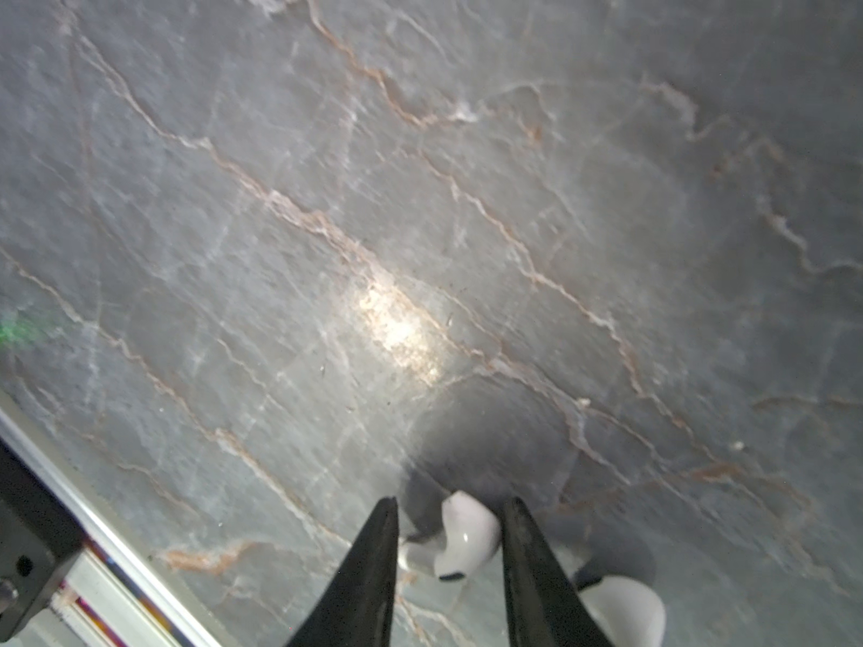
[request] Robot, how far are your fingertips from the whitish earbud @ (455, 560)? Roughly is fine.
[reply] About 0.01 m
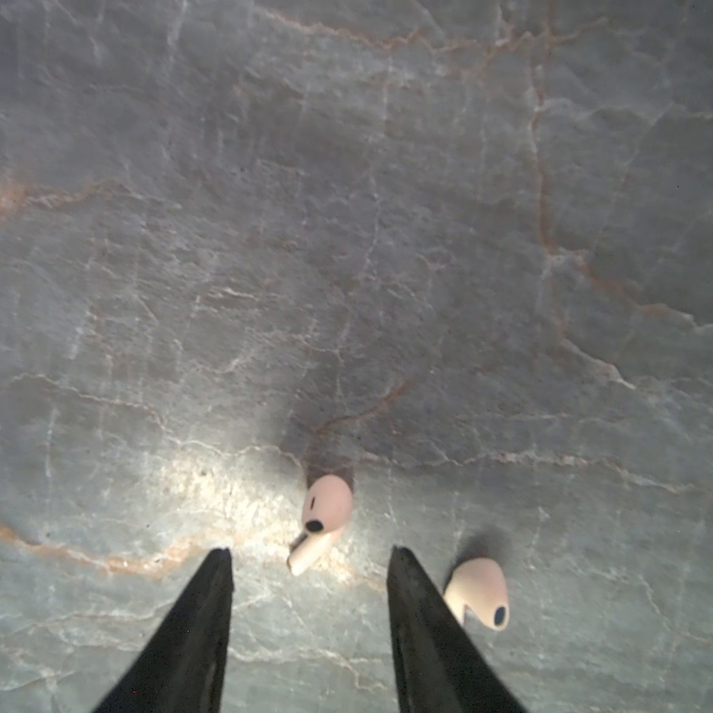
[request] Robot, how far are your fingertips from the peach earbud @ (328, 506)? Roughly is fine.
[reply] About 0.02 m
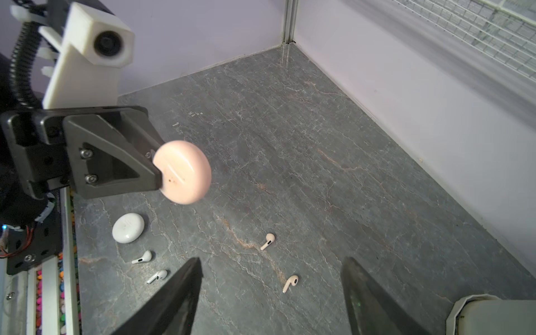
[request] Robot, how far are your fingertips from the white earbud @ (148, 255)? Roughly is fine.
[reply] About 0.33 m
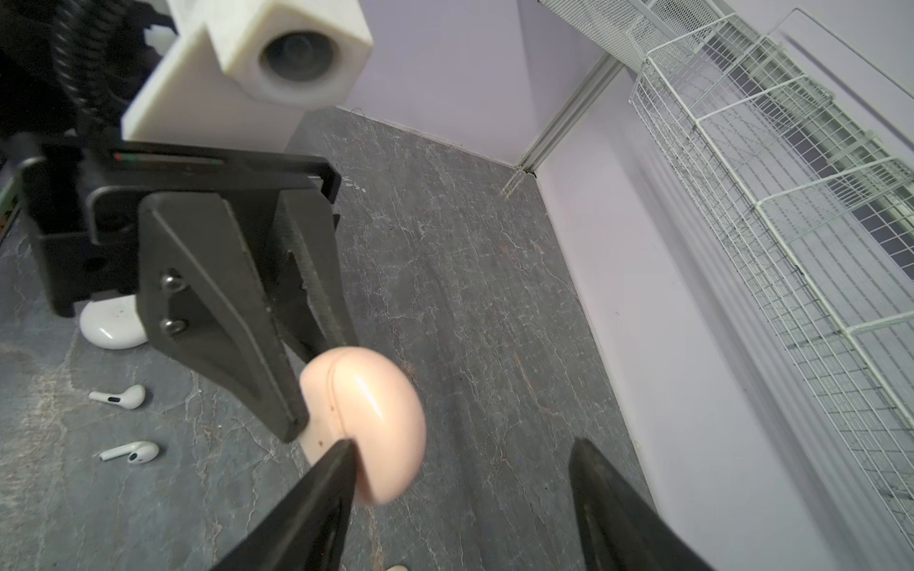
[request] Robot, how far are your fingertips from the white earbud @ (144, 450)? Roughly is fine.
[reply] About 0.28 m
